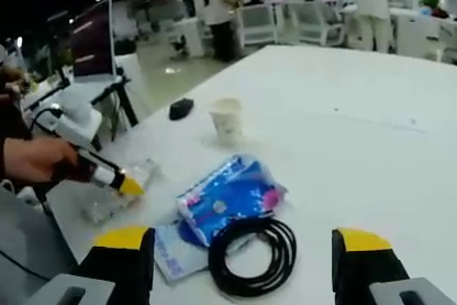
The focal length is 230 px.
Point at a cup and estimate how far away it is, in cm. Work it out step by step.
Pixel: (232, 132)
Opposite edges: (224, 98), (227, 145)
Apparent span = √((227 - 224)² + (145 - 98)²) = 47 px
Real span ≈ 10.2 cm
Depth = focal length × real span / apparent span = 230 × 10.2 / 47 = 49.9 cm
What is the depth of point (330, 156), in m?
0.409
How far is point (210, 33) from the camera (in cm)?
404.4
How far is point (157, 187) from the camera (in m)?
0.415
